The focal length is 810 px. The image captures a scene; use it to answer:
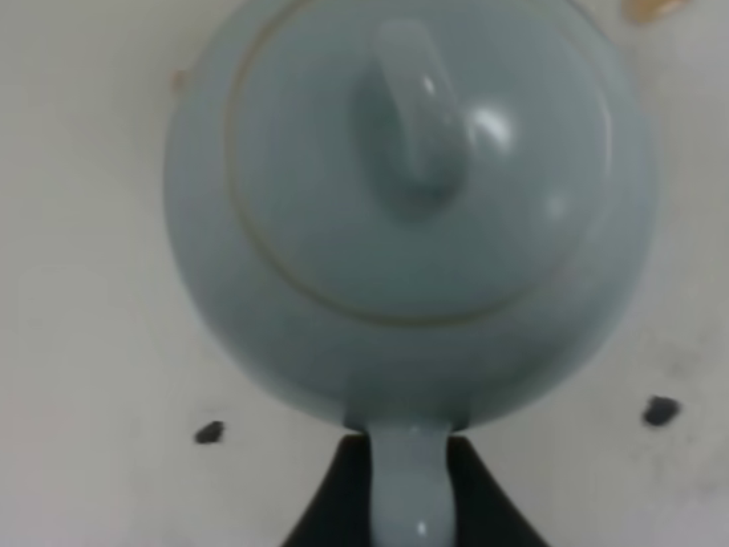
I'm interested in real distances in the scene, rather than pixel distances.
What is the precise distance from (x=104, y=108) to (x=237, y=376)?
0.12m

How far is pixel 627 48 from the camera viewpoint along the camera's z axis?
241 millimetres

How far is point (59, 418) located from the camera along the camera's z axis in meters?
0.35

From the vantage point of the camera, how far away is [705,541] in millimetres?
248

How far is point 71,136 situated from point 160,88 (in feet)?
0.16

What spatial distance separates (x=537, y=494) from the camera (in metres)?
0.27

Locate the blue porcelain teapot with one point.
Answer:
[409,182]

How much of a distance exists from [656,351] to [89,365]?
0.741 feet

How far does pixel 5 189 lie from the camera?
354mm

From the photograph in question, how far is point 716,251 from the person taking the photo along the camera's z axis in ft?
0.78

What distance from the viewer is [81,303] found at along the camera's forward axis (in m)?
0.34

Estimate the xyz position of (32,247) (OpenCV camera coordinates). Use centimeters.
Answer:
(-14.1, -1.1, 35.0)

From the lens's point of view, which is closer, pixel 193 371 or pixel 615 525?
pixel 615 525

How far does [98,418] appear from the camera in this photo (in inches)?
13.56

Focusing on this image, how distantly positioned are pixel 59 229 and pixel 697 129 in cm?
25.0

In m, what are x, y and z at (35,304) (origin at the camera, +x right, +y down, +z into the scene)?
(-0.141, 0.013, 0.353)

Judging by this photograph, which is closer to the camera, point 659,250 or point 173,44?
point 659,250
